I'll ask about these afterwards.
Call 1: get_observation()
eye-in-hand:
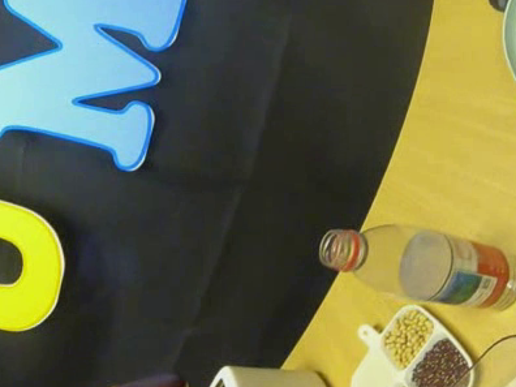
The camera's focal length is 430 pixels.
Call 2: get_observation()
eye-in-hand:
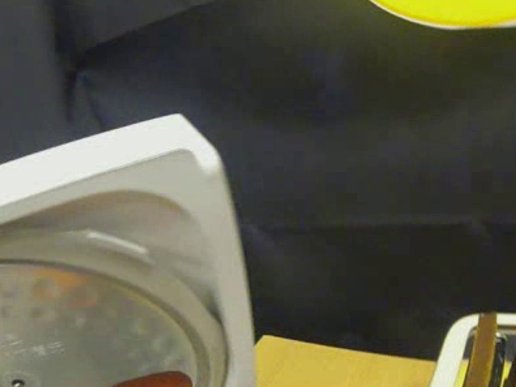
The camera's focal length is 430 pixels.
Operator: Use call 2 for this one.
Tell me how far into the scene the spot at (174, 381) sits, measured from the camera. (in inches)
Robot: Approximately 4.0 inches
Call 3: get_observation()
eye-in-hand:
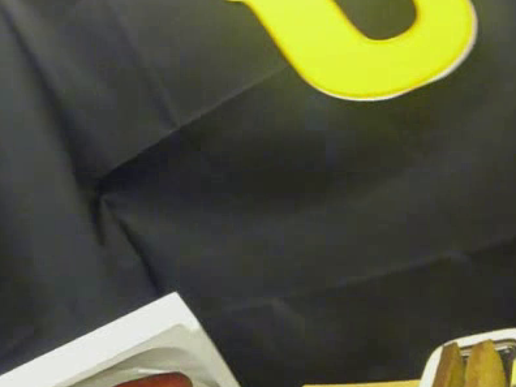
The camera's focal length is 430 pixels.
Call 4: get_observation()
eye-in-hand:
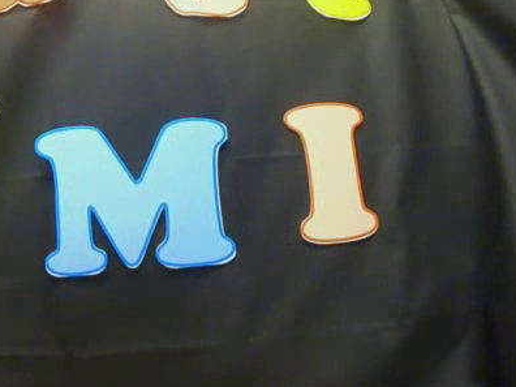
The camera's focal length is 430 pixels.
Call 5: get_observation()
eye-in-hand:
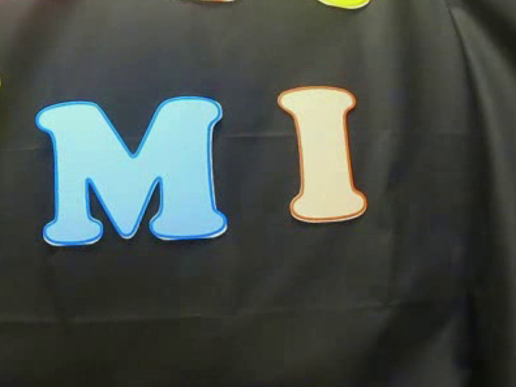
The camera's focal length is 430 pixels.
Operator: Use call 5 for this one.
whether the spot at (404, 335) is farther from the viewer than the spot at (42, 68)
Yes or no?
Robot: Yes
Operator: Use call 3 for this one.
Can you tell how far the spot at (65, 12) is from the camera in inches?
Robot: Approximately 27.4 inches
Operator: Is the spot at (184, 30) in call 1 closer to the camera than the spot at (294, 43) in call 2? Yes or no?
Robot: No
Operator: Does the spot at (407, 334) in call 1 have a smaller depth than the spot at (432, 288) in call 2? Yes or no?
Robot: Yes
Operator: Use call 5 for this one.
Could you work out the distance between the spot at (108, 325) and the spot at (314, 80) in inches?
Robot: Approximately 28.3 inches
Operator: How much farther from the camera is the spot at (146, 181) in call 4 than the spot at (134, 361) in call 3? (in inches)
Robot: 20.8 inches
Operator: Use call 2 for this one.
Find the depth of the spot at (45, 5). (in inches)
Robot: Approximately 21.9 inches
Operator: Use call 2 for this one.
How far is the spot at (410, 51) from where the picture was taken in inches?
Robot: Approximately 18.7 inches
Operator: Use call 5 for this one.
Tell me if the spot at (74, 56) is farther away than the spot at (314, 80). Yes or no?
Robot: No
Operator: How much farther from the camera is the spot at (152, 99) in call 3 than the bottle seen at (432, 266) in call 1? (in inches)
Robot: 14.9 inches
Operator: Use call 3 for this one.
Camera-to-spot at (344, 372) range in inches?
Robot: Approximately 27.2 inches
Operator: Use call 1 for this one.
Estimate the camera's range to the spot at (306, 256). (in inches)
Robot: Approximately 29.6 inches
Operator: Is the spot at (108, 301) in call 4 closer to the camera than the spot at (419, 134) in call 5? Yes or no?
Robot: Yes
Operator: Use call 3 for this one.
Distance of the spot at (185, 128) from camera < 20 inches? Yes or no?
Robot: No
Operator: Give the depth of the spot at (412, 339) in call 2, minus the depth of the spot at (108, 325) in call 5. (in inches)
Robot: -6.7 inches
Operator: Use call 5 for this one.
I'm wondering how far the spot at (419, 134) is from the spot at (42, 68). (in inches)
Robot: Approximately 32.9 inches
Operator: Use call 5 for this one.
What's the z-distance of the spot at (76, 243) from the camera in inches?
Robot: Approximately 29.2 inches
